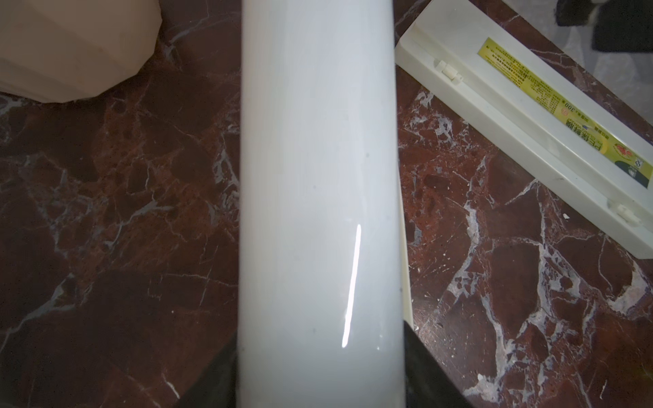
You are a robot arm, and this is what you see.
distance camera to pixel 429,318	200 millimeters
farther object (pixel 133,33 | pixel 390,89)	Pixel 133,33
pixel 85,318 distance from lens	163 millimeters
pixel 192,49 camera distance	222 millimeters
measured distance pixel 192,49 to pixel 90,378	263 millimeters
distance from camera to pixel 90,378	156 millimeters
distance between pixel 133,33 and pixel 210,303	211 millimeters
